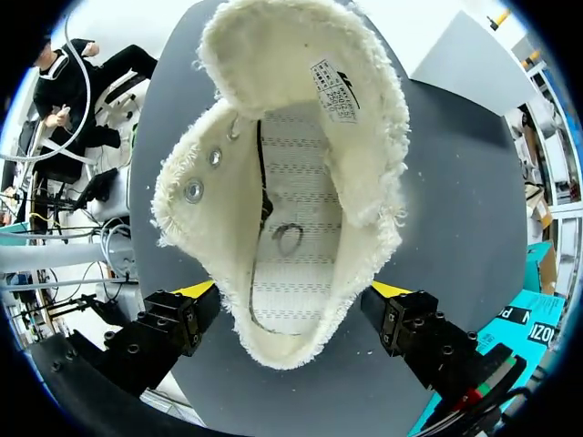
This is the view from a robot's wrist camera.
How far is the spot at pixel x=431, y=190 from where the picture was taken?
Somewhere near 16.2cm.
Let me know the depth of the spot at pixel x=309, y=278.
About 14.6cm.
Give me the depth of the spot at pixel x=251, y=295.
Close to 14.4cm.
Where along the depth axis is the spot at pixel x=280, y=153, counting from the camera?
Close to 15.4cm.
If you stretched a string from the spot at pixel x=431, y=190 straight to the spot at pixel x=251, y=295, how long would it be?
20.0cm
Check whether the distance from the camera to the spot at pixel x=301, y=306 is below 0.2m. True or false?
true
